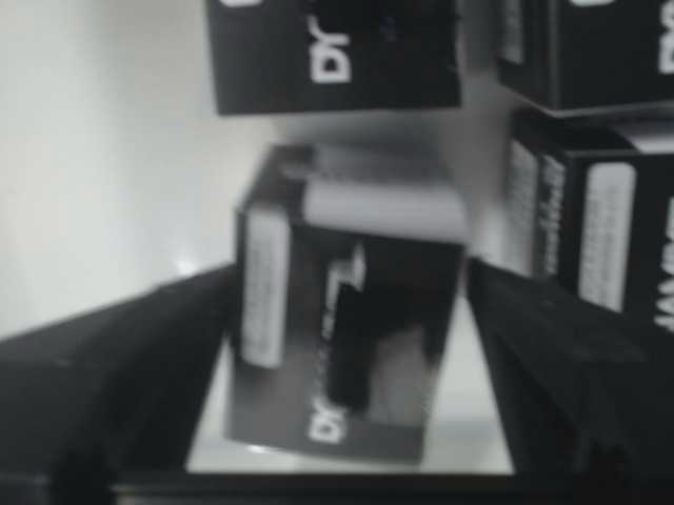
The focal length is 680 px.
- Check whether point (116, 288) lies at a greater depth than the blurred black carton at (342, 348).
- Yes
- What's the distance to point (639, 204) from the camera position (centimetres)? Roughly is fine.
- Its depth is about 13 cm.
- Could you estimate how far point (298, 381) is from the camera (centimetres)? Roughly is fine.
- I'd estimate 15 cm.
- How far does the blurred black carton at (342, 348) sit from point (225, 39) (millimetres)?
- Just about 65 mm.
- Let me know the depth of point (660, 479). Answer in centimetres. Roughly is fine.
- I'd estimate 8 cm.
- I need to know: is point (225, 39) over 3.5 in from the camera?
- Yes
